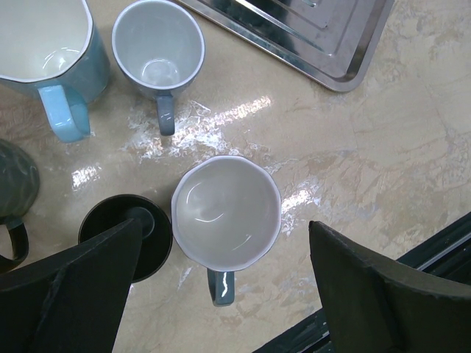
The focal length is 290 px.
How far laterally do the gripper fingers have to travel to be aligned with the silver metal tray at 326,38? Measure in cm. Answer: 11.5 cm right
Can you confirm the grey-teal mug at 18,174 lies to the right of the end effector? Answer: no
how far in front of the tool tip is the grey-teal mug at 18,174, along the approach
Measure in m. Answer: 0.076 m
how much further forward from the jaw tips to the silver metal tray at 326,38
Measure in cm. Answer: 27.8 cm
